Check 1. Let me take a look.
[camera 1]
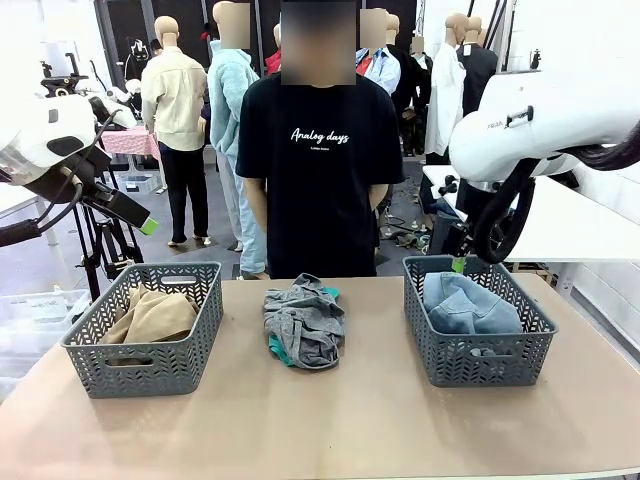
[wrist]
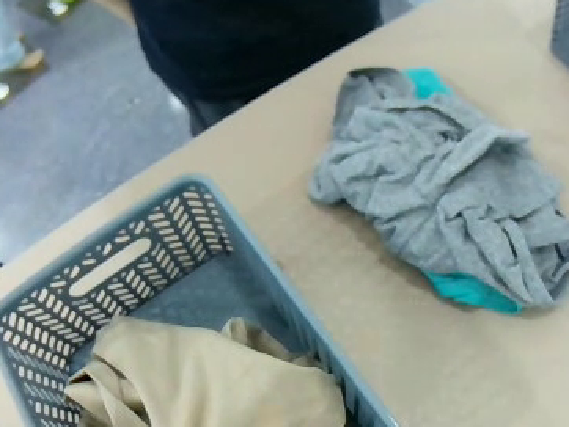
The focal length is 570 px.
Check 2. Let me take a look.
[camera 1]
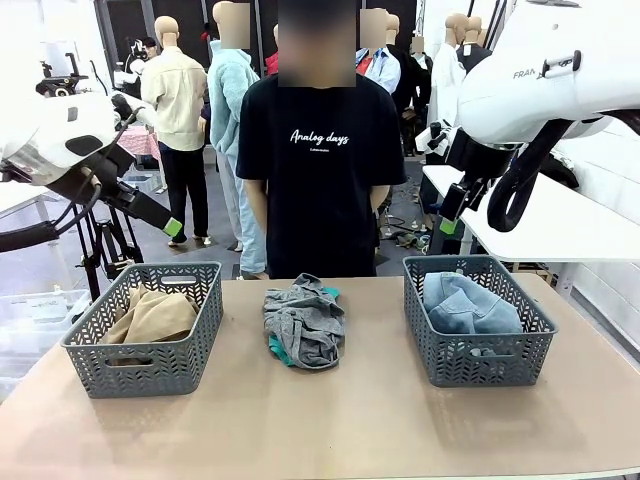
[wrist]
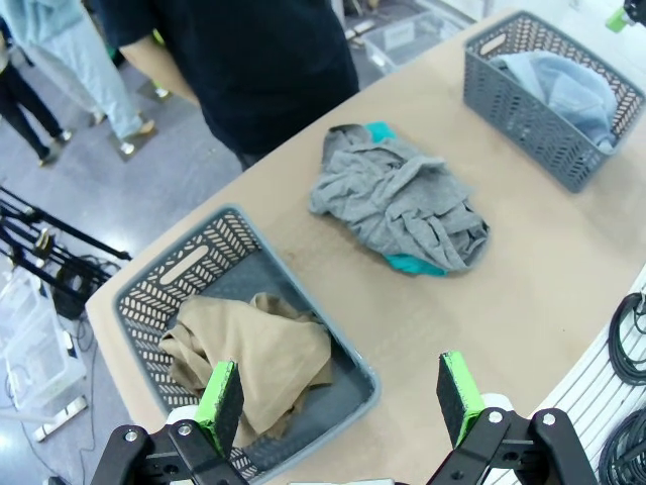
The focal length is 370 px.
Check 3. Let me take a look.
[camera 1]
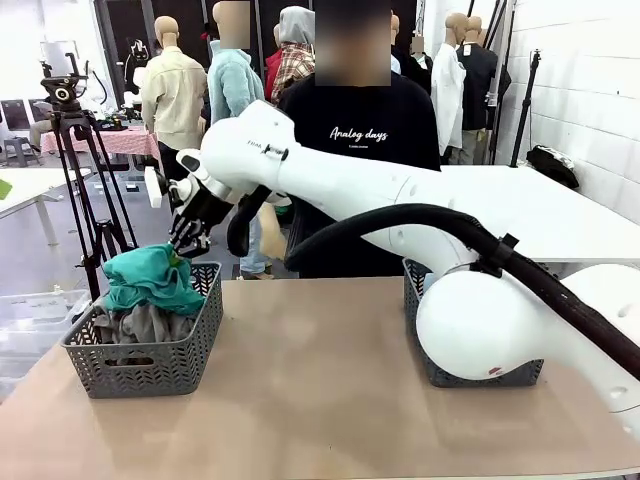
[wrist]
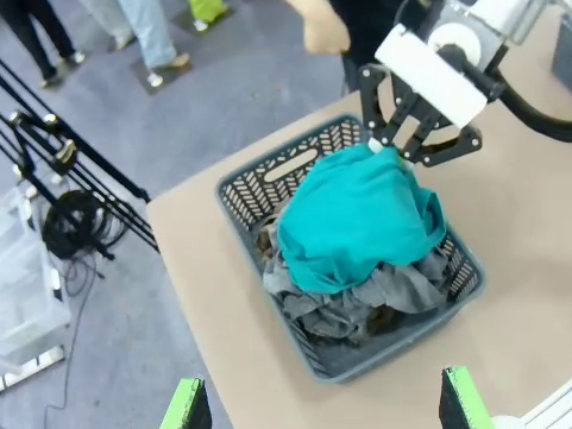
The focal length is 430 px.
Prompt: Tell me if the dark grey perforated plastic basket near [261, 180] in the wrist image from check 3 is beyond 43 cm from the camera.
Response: Yes.

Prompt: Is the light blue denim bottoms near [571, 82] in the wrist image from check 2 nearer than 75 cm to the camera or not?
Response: Yes.

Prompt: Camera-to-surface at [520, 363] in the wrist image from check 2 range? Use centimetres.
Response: Roughly 42.9 cm from the viewpoint.

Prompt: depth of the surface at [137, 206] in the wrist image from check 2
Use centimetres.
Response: 176.4 cm, roughly.

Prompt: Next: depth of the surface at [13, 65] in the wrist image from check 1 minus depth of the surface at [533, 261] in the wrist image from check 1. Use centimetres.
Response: Depth difference is 150.4 cm.

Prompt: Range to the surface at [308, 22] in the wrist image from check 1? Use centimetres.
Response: Around 73.4 cm.

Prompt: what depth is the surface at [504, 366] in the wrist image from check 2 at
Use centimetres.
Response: About 43.2 cm from the camera.

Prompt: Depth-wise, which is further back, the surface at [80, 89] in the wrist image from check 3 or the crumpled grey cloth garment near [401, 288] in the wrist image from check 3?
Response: It's the surface at [80, 89] in the wrist image from check 3.

